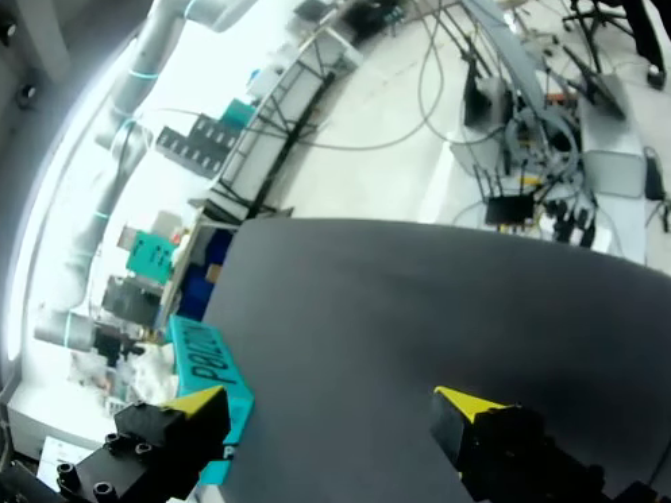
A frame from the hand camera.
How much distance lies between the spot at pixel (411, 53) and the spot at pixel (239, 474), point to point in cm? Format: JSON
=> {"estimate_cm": 336.1}
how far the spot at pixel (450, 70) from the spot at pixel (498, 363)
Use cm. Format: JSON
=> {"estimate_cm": 234.1}
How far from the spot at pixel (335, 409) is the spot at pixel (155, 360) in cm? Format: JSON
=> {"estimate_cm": 45.9}
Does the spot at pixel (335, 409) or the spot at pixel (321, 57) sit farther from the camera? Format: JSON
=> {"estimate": "spot at pixel (321, 57)"}
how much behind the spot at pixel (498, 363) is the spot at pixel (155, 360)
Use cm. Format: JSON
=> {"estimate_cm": 30.5}
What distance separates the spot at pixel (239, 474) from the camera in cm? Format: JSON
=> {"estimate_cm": 44.3}
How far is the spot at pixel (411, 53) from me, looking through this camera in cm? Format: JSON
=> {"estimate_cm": 238.0}
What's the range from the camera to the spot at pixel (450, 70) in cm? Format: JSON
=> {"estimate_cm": 180.3}
